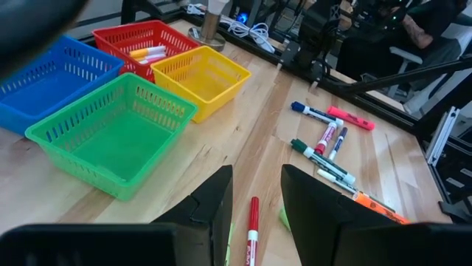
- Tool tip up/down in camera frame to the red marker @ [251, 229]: down
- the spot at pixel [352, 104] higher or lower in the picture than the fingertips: higher
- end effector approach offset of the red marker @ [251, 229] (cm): 12.8
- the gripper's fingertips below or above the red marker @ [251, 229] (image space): above
